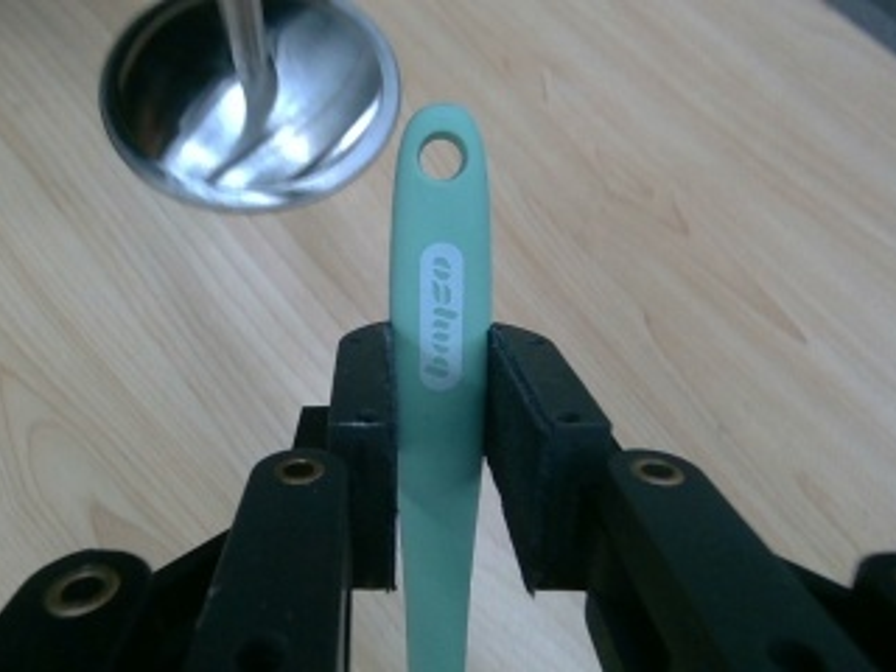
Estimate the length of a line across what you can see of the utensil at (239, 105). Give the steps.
Physical span ≈ 14.4 cm
Endpoints: (102, 105), (399, 105)
Apparent span = 399 - 102 = 297 px
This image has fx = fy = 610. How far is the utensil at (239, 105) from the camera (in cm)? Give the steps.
Depth = focal length · physical span / apparent span = 610 · 14.4 / 297 = 29.6 cm
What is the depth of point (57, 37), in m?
0.31
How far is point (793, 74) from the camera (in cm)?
33.2
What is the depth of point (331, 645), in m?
0.05
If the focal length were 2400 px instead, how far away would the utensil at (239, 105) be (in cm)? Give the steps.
Depth = focal length · physical span / apparent span = 2400 · 14.4 / 297 = 116.4 cm
